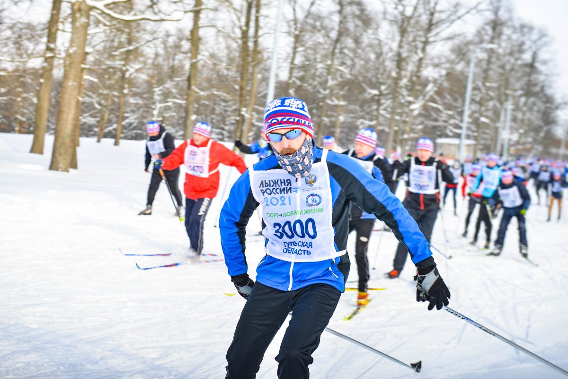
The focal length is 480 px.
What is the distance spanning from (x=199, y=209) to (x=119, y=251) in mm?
1315

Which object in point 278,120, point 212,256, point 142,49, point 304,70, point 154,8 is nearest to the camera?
point 278,120

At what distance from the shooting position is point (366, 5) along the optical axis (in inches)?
961

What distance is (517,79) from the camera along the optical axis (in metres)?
41.8

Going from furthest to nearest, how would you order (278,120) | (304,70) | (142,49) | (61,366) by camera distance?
(304,70) → (142,49) → (61,366) → (278,120)

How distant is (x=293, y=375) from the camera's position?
259 centimetres

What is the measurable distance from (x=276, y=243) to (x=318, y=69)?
26.7 m

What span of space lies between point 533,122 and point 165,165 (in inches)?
2071

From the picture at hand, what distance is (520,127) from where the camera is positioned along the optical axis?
50594 millimetres

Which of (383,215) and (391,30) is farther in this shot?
(391,30)

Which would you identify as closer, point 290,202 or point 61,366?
point 290,202

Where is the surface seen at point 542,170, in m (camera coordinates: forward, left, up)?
(23.39, -12.60, 0.93)

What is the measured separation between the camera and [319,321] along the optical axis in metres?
2.75

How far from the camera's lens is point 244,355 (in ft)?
8.91

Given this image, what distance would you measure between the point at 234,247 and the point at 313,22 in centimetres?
2314

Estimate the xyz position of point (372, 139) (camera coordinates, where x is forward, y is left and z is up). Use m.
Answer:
(6.86, -1.26, 0.71)

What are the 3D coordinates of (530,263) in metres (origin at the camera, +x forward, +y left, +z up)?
(9.80, -5.03, -1.50)

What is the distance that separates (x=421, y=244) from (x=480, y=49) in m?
30.7

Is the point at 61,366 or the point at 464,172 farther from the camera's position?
the point at 464,172

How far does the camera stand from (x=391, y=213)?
289 centimetres

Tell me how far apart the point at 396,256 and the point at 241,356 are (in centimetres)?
525

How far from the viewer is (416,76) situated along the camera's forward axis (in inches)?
1040

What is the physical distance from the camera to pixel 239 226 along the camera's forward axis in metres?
3.13
